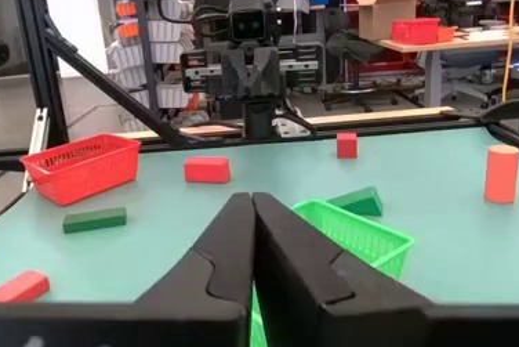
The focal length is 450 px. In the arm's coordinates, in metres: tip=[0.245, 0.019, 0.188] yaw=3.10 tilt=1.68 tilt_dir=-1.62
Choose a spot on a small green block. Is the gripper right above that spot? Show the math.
Small green block: at (104, 219)
Where the gripper would land: below the image
Gap right in the image ≈ -0.153 m
Gap up in the image ≈ 0.386 m
Image right, in the arm's axes = (cos(yaw), sin(yaw)) = (cos(3.10), sin(3.10)) = (-0.999, 0.042)
Image up, in the arm's axes = (-sin(yaw), cos(yaw)) = (-0.042, -0.999)
Move = gap right × image right + gap up × image up = -0.153 × (-0.999, 0.042) + 0.386 × (-0.042, -0.999) = (0.137, -0.392) m
Target = tip + move = (0.245, 0.019) + (0.137, -0.392) = (0.382, -0.373) m
Distance to move = √(0.137² + (-0.392)²) = 0.415 m
Lined up (within 0.02 m)? 0.415 ≥ 0.02, so no
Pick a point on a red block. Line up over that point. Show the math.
Red block: at (28, 285)
Where the gripper would land: below the image
Gap right in the image ≈ -0.198 m
Gap up in the image ≈ 0.263 m
Image right, in the arm's axes = (cos(yaw), sin(yaw)) = (cos(3.10), sin(3.10)) = (-0.999, 0.042)
Image up, in the arm's axes = (-sin(yaw), cos(yaw)) = (-0.042, -0.999)
Move = gap right × image right + gap up × image up = -0.198 × (-0.999, 0.042) + 0.263 × (-0.042, -0.999) = (0.187, -0.271) m
Target = tip + move = (0.245, 0.019) + (0.187, -0.271) = (0.432, -0.252) m
Distance to move = √(0.187² + (-0.271)²) = 0.329 m
Lined up to begin with (within 0.02 m)? 0.329 ≥ 0.02, so no
